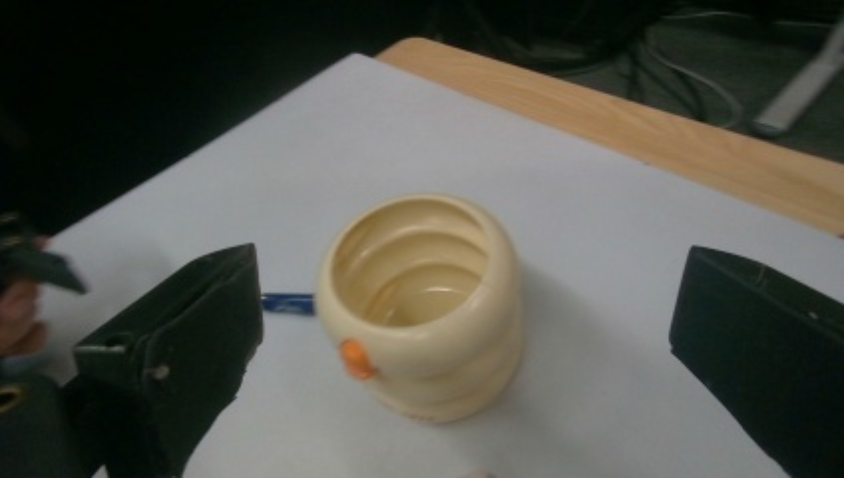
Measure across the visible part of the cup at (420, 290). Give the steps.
Actual size ~ 12.1 cm
Edge pixels: (420, 196), (420, 419)
Size in the image = 419 - 196 = 223 px
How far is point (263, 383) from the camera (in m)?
0.29
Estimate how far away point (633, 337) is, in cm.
26.3
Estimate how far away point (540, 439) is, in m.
0.24
